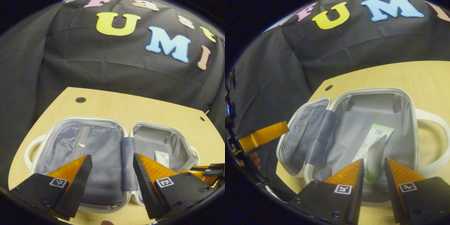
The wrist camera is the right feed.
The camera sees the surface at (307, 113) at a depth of 40.3 cm.
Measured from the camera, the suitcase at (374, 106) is 26.1 cm away.
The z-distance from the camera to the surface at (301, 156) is 28.8 cm.
